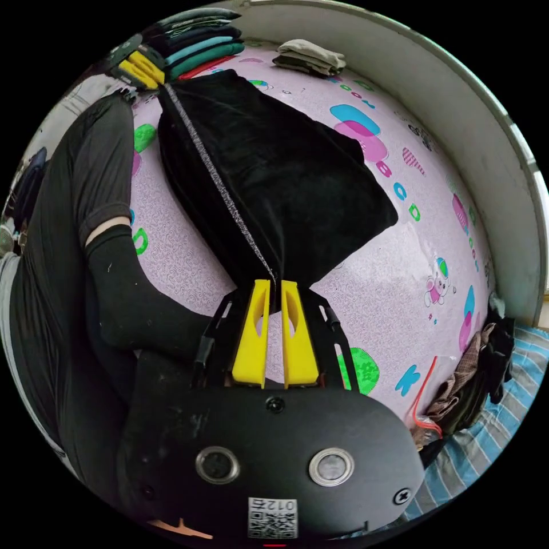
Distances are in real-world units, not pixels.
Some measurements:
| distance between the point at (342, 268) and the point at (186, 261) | 0.248m |
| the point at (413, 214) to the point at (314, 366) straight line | 0.411m |
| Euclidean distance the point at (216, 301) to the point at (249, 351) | 0.177m |
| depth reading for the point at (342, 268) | 0.248m |
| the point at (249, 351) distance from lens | 0.068m |
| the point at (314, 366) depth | 0.063m |
